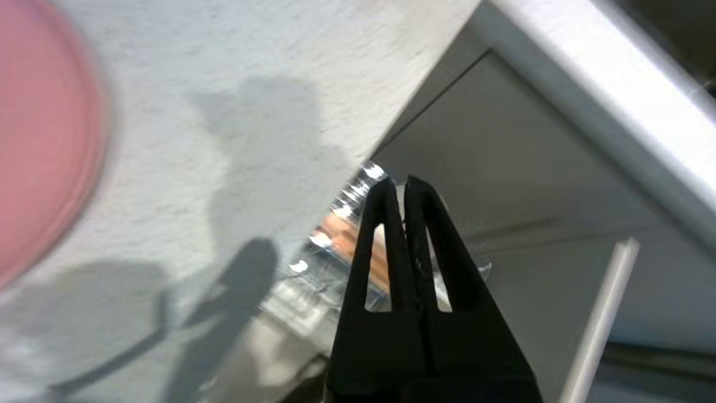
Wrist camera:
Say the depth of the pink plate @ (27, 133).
9.3 inches
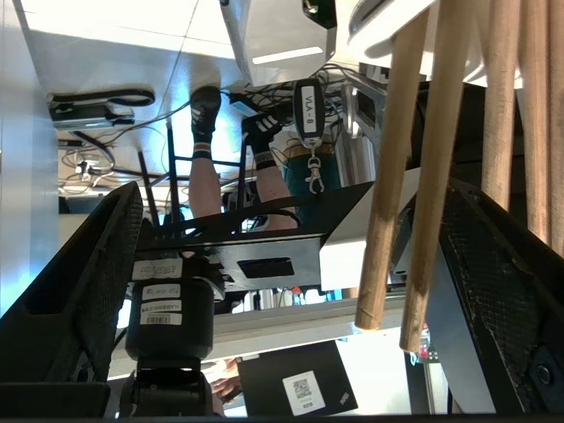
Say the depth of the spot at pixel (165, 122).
54.2 inches
